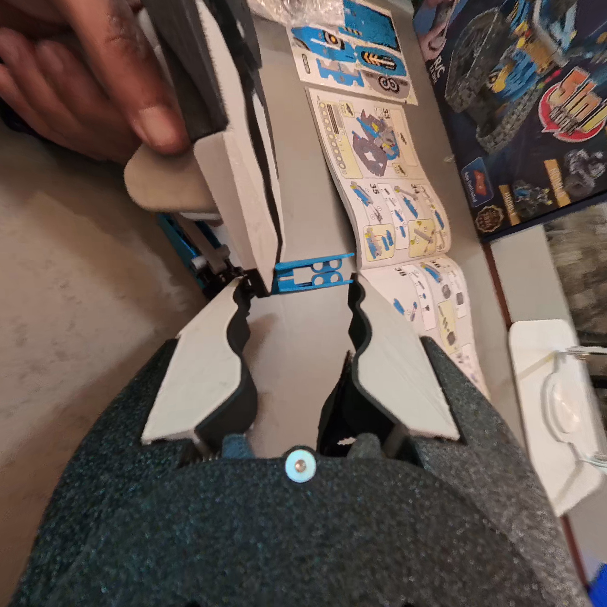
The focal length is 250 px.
From this vantage point, how far off is the sticker sheet at x=354, y=59? Tell me briefly.
Looks like 28.3 centimetres.
Going by depth from the camera, is pixel x=600, y=437 the nearer one relative to pixel x=603, y=236?
Yes.
What is the true 3D distance from pixel x=447, y=22 to pixel x=343, y=46? Tell me briefly.
Just about 14.4 centimetres.
Out of pixel x=447, y=22 and pixel x=279, y=218, which is closer in? Tell me briefly.
Going with pixel x=279, y=218.
Depth order question: does pixel x=343, y=46 come after pixel x=413, y=320 going away from the camera?
Yes.
